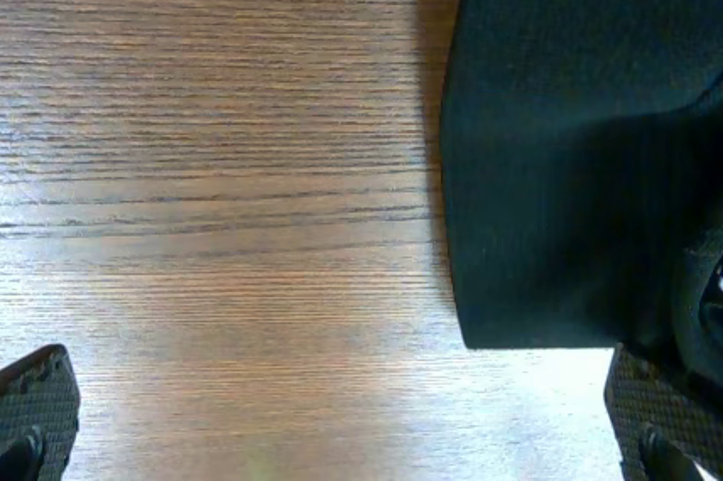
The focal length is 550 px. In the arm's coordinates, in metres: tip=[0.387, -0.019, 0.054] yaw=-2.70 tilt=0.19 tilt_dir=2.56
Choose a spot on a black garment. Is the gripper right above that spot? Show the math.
Black garment: pixel (666, 98)
Where the gripper would land: (320, 166)
Error right in the image ~ 0.085 m
Error up in the image ~ 0.022 m
Image right, in the arm's axes = (cos(yaw), sin(yaw)) = (cos(-2.70), sin(-2.70)) = (-0.904, -0.427)
Image up, in the arm's axes = (-sin(yaw), cos(yaw)) = (0.427, -0.904)
Move = error right * image right + error up * image up = 0.085 * (-0.904, -0.427) + 0.022 * (0.427, -0.904) = (-0.067, -0.056) m
Goal = tip + move = (0.387, -0.019) + (-0.067, -0.056) = (0.320, -0.075) m
Length of the move = sqrt((-0.067)**2 + (-0.056)**2) = 0.087 m
Lined up (within 0.02 m)? 0.087 >= 0.02, so no
